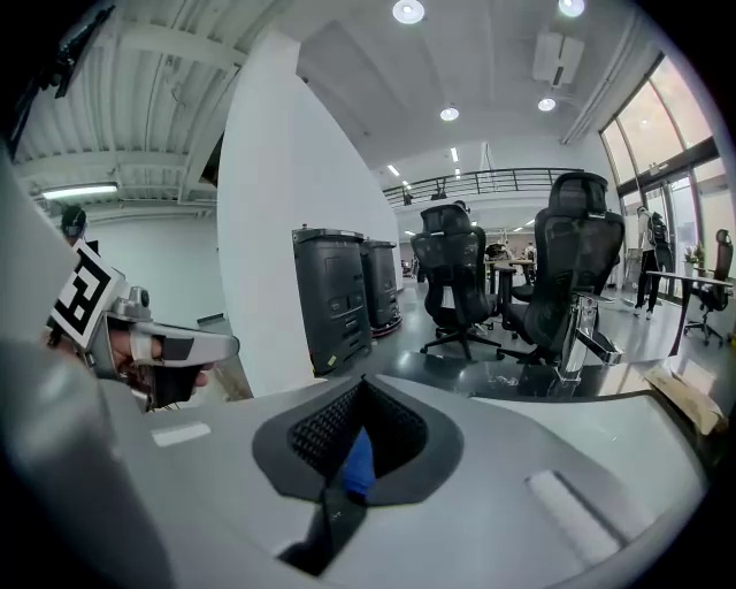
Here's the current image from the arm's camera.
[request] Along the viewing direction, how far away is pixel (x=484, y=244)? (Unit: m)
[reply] 0.844 m
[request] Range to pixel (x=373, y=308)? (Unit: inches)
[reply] 69.1 in
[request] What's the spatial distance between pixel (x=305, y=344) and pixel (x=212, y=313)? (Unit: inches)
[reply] 145.7 in
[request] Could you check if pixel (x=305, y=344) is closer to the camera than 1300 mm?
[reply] yes
